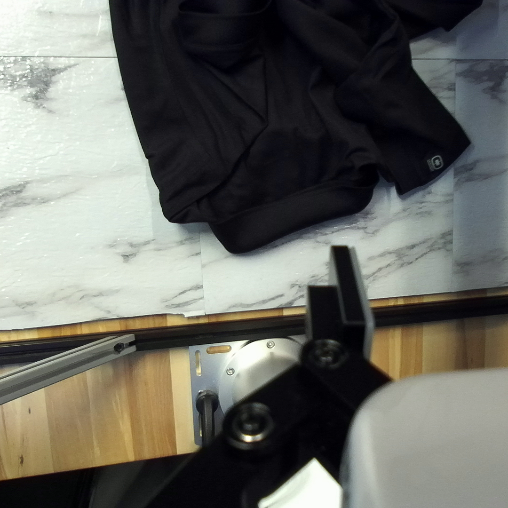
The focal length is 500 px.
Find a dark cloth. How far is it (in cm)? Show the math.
Pixel: (286, 110)
Edge pixels: (139, 138), (408, 51)
Span in the image = √((408 - 139)² + (138 - 51)²) = 283 px
Physical span ≈ 29.5 cm
Depth = focal length × physical span / span in the image = 500 × 29.5 / 283 = 52.1 cm
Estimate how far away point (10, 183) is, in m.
0.496
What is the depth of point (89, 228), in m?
0.519
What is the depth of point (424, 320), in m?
0.609
